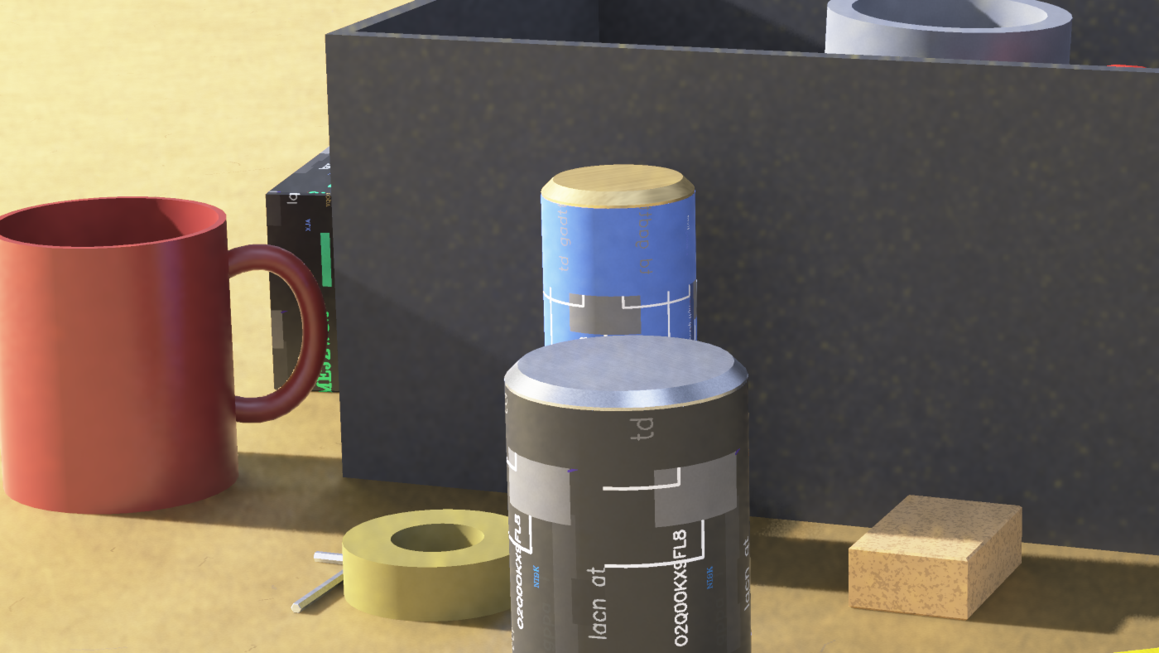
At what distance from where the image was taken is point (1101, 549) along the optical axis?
4.141 feet

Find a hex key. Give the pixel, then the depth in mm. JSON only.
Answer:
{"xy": [323, 587], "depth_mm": 1231}

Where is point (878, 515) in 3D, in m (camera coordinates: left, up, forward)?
(-0.107, -0.067, 1.291)

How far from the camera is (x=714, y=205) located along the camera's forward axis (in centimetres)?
128.6

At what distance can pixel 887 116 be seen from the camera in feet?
4.113

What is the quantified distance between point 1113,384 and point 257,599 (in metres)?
0.304

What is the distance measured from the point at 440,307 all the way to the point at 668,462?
11.22 inches

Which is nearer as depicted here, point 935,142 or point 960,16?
point 935,142

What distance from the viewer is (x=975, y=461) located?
4.173 feet

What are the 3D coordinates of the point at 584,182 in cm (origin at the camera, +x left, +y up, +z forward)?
(-0.2, 4.9, 123.6)

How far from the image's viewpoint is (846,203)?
4.157ft

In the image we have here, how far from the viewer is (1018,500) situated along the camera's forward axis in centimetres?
126.9

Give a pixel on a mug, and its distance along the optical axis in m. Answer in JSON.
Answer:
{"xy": [131, 353], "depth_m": 1.317}

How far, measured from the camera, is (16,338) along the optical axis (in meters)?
1.327

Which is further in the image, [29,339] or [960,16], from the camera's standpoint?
[960,16]

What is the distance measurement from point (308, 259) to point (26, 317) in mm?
182

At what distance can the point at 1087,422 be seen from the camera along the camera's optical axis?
125.3cm

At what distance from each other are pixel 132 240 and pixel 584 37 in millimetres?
250

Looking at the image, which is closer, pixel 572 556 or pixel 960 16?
pixel 572 556
